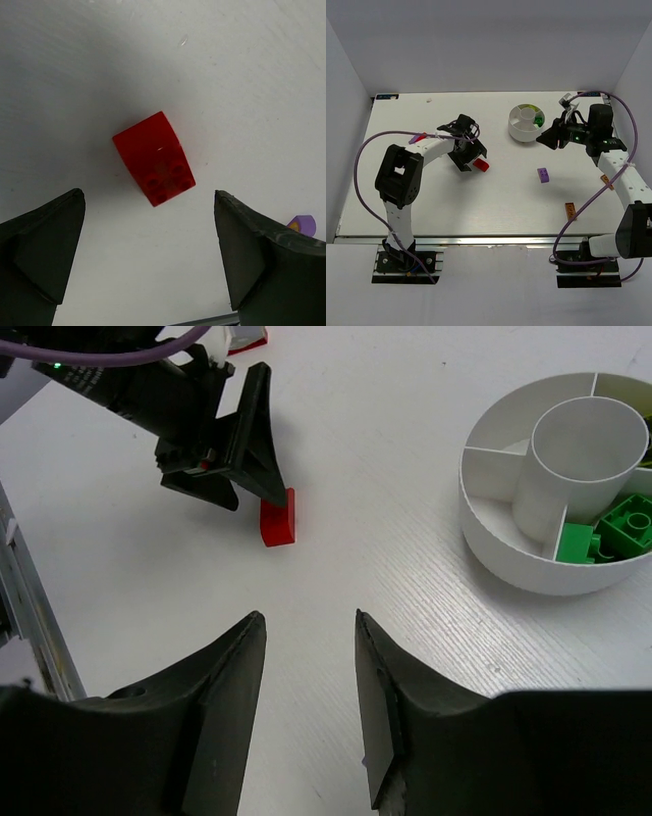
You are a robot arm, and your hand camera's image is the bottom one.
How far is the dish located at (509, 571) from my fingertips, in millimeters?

205 mm

